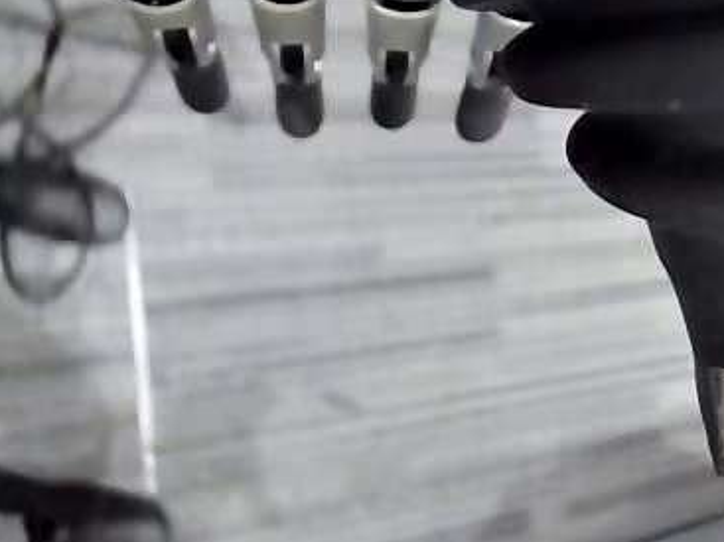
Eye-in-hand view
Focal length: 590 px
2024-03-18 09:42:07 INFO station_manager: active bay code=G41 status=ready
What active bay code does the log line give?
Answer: G41
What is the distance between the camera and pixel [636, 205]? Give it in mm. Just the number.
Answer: 67
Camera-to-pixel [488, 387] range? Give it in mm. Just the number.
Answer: 725
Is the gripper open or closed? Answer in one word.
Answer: Open
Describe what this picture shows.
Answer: A robot hand with pale, dark-tipped fingers and a large dark thumb-like part is held above a light grey, plank-patterned surface, with blurry dark objects and a thin cable at the left.
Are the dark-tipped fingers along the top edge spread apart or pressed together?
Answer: Spread apart
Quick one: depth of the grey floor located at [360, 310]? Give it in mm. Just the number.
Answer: 664
